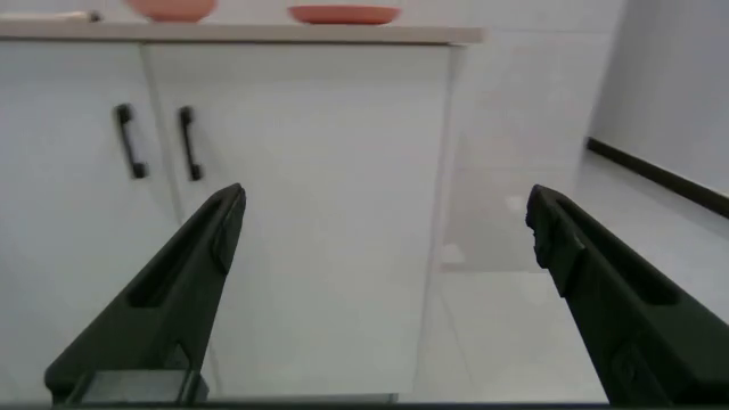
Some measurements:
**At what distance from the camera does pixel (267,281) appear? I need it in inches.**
Estimated at 24.5 inches.

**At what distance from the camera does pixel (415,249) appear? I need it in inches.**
Estimated at 23.6 inches.

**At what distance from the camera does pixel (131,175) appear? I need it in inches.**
Estimated at 21.1 inches.

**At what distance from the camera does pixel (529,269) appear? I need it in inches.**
Estimated at 54.5 inches.

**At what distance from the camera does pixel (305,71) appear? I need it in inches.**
Estimated at 18.7 inches.

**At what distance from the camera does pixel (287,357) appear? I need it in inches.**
Estimated at 27.6 inches.

